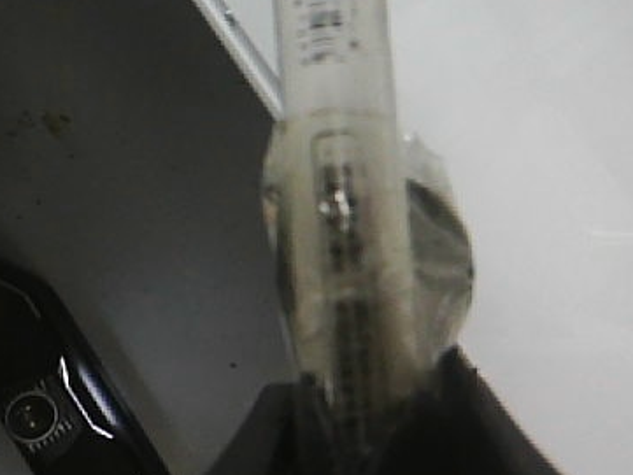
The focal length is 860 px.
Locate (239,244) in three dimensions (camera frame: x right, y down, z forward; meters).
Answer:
(-0.099, 0.009, 1.117)

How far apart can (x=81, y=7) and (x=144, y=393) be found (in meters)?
0.515

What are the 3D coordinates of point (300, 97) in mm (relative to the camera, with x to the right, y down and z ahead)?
(-2, -18, 108)

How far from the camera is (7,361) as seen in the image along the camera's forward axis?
36.41 inches

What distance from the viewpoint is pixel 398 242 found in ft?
0.352

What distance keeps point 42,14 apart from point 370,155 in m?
1.151

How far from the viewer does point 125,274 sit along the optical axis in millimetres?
1094

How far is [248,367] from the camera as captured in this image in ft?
3.562

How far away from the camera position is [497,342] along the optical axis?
401 millimetres

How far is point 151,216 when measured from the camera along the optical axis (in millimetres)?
1114

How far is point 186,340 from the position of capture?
42.73 inches

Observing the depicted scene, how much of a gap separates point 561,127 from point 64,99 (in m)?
0.910

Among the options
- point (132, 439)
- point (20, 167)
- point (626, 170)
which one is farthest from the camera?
point (20, 167)

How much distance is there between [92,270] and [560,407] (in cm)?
80.4

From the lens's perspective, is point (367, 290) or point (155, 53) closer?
point (367, 290)

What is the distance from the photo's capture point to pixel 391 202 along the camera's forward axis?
0.107 m

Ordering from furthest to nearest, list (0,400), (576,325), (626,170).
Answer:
(0,400), (576,325), (626,170)

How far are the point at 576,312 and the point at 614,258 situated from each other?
33mm

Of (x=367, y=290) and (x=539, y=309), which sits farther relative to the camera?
(x=539, y=309)

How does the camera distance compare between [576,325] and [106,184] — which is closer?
[576,325]

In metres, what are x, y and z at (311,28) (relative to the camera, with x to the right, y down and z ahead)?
(-0.001, -0.026, 0.107)

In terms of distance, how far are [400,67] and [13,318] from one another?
0.692 meters

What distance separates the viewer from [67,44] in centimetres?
115.3
